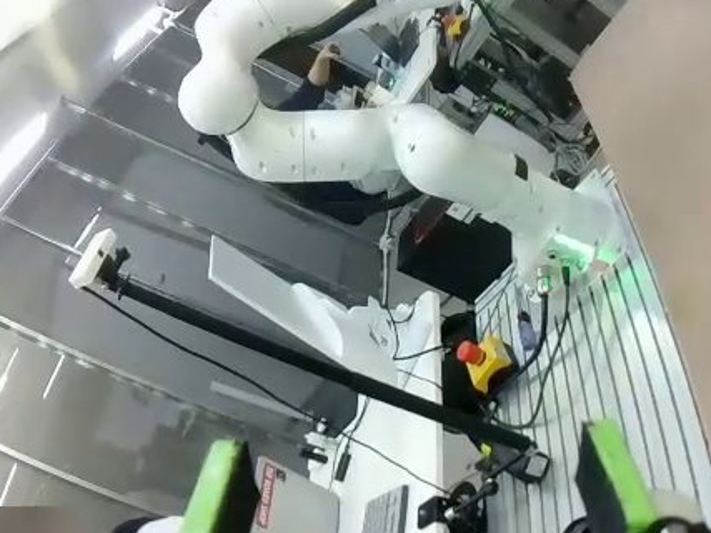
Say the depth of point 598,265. Around 92.4 centimetres.
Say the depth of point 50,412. Around 239.1 centimetres.
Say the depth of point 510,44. Around 216.0 centimetres.
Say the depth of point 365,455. Around 121.5 centimetres.
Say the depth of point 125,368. Around 274.1 centimetres.
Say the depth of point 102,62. Around 383.1 centimetres.
